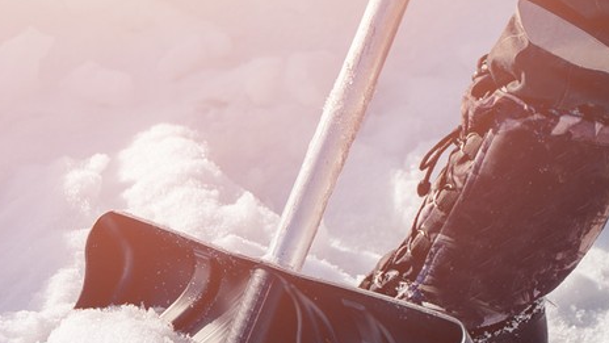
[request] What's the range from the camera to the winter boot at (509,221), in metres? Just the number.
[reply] 1.115
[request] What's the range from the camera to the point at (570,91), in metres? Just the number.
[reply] 1.059
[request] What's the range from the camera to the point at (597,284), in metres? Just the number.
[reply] 1.425
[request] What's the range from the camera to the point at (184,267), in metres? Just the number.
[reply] 1.191
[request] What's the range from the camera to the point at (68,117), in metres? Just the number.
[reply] 1.643
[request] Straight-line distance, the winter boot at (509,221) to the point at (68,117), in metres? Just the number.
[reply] 0.777
